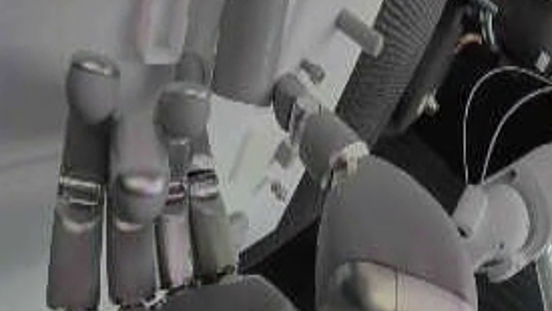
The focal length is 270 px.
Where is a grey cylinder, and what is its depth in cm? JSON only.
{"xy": [253, 15], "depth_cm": 12.2}
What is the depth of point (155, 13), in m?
0.12
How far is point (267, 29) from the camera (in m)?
0.12
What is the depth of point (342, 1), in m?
0.21
